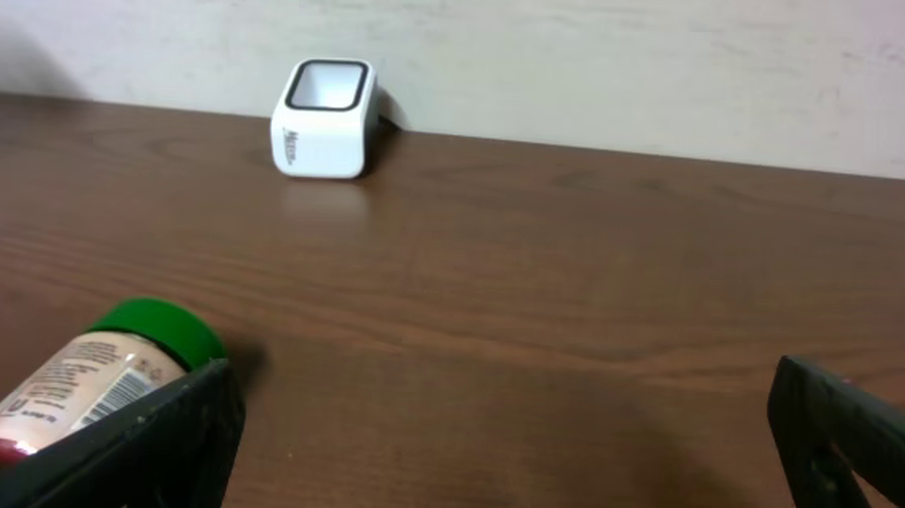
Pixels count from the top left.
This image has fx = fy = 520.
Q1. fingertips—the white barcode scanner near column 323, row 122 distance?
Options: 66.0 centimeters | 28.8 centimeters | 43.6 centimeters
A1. 43.6 centimeters

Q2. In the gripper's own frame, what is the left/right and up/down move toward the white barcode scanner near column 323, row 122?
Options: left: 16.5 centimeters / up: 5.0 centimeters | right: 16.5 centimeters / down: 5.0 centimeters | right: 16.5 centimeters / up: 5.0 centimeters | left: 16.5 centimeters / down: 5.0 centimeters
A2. left: 16.5 centimeters / down: 5.0 centimeters

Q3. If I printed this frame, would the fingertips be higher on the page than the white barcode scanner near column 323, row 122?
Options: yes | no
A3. no

